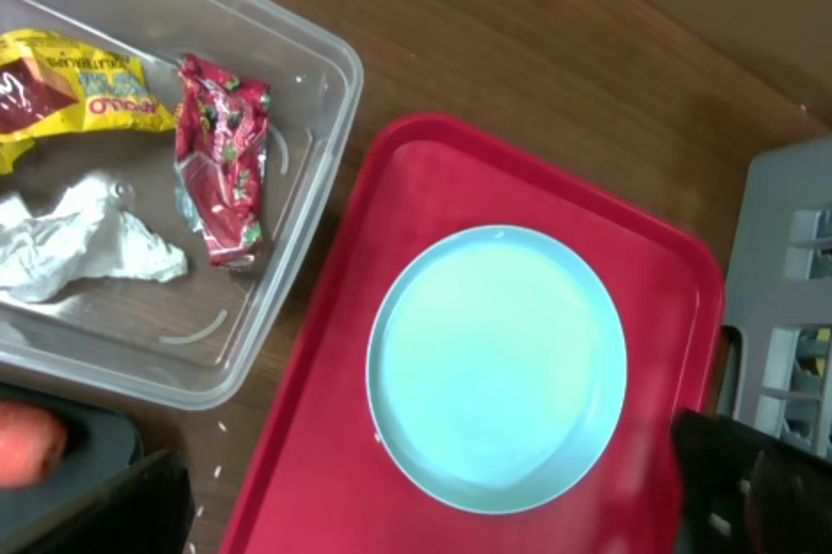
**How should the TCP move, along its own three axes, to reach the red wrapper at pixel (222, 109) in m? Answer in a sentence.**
Relative to the gripper's fingertips, the red wrapper at pixel (222, 109) is positioned 0.144 m to the left, 0.014 m up and 0.266 m forward.

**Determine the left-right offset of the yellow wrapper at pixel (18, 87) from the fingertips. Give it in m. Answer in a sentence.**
With respect to the gripper tips, the lateral displacement of the yellow wrapper at pixel (18, 87) is 0.213 m to the left.

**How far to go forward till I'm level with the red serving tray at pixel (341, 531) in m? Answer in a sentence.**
The red serving tray lies ahead of the gripper tips, along the gripper axis, by 0.171 m.

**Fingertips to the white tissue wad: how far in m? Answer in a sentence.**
The distance separating the white tissue wad from the fingertips is 0.291 m.

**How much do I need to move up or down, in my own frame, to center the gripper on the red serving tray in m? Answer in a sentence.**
Looking through the wrist camera, the vertical separation between the gripper's forward line and the red serving tray is 0.217 m down.

